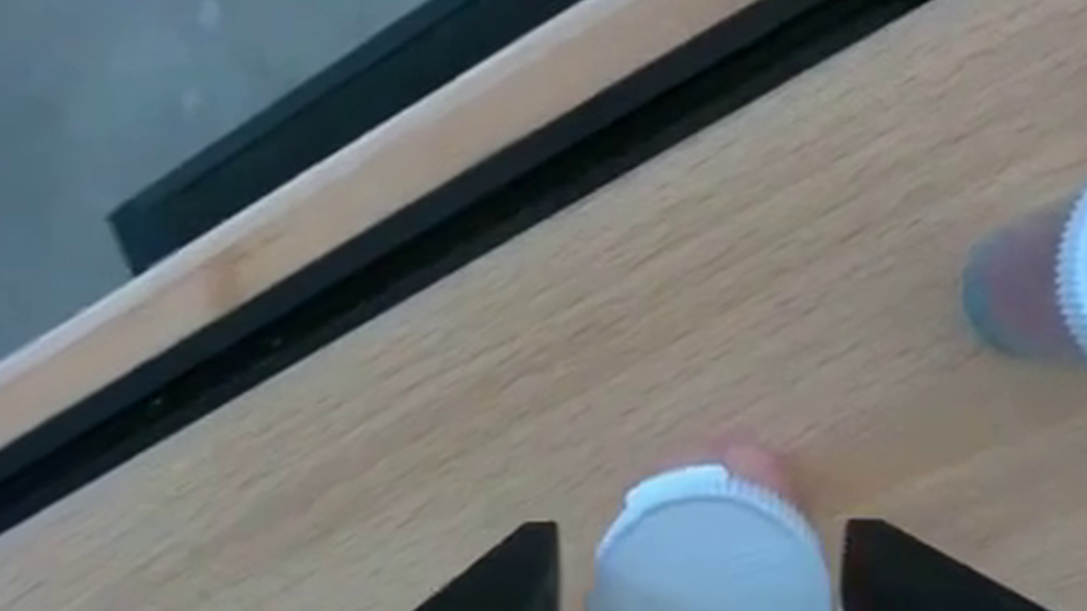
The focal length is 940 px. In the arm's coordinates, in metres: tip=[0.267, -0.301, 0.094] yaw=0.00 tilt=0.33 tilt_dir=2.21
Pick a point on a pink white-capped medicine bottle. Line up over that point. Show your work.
Pink white-capped medicine bottle: at (707, 600)
Where the gripper would land: (726, 571)
Error right in the image: about -0.001 m
Error up in the image: about 0.000 m
Image right, in the arm's axes = (cos(yaw), sin(yaw)) = (cos(0.00), sin(0.00)) = (1.000, 0.000)
Image up, in the arm's axes = (-sin(yaw), cos(yaw)) = (0.000, 1.000)
Move = error right * image right + error up * image up = -0.001 * (1.000, 0.000) + 0.000 * (0.000, 1.000) = (-0.001, 0.000) m
Goal = tip + move = (0.267, -0.301) + (-0.001, 0.000) = (0.266, -0.301) m
Length of the move = sqrt((-0.001)^2 + 0.000^2) = 0.001 m
Lined up before the move (within 0.02 m)? 0.001 < 0.02, so yes
